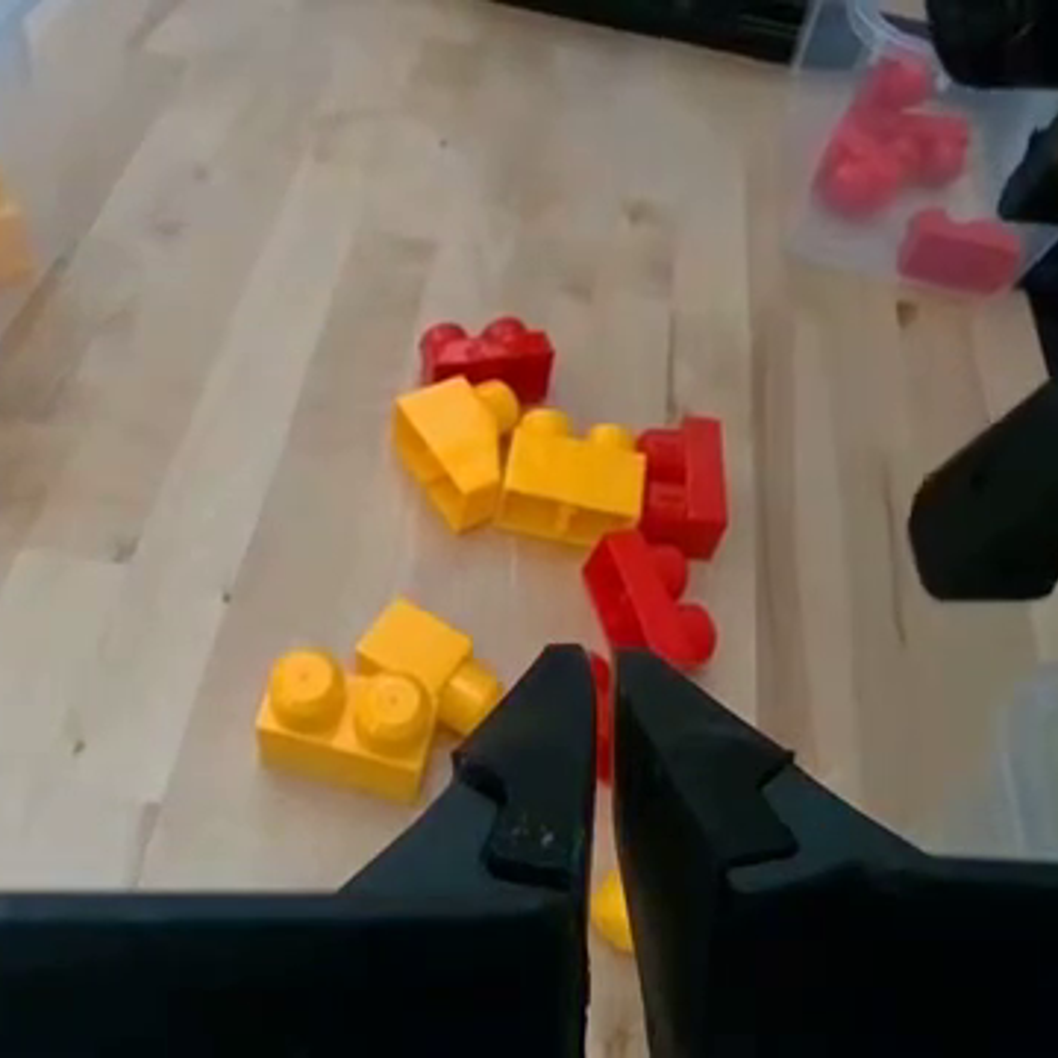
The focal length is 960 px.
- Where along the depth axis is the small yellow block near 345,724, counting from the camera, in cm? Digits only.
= 35.1
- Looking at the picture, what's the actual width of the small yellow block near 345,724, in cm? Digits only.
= 6.1
